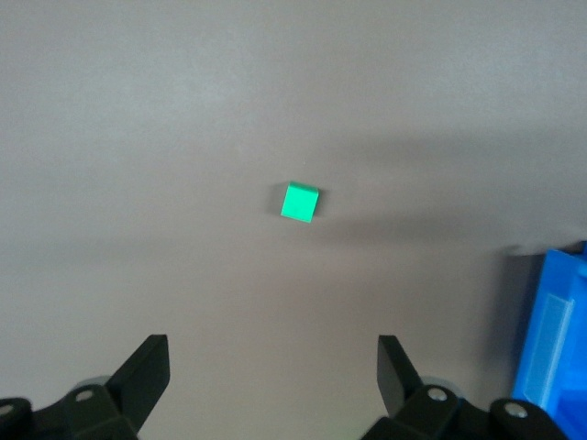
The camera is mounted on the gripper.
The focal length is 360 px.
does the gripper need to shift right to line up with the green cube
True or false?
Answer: True
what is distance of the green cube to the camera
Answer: Estimated at 396 millimeters.
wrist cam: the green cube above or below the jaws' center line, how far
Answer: 67 millimeters up in the wrist view.
